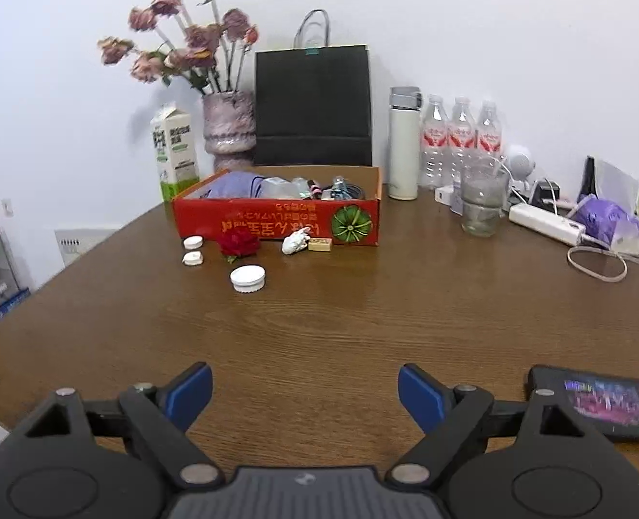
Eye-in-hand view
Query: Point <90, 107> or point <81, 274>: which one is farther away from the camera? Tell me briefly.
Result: The more distant is point <90, 107>.
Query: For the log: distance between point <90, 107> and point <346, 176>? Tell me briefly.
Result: I'd say 89 cm.
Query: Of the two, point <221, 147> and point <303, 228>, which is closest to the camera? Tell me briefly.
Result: Point <303, 228> is closer.
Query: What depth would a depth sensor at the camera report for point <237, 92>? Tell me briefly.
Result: Roughly 73 cm.
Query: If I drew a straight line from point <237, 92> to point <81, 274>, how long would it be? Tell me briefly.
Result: Roughly 51 cm.
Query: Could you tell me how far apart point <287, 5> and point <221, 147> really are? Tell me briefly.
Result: Close to 39 cm.
